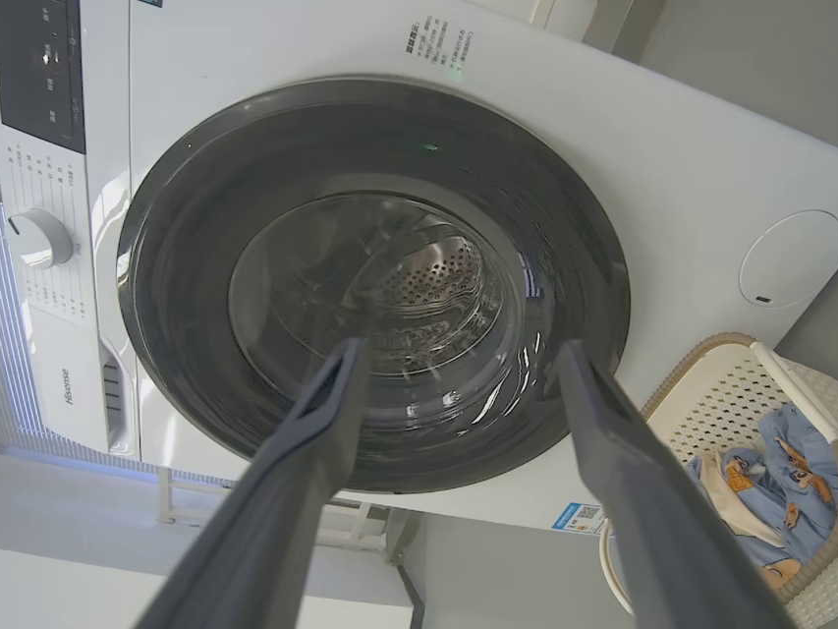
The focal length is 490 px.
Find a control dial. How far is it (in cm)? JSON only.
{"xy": [38, 237], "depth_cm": 41.9}
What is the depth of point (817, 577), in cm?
32.3
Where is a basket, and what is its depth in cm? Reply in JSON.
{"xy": [732, 381], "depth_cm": 50.4}
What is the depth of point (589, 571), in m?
0.778
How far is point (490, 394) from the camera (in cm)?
53.1
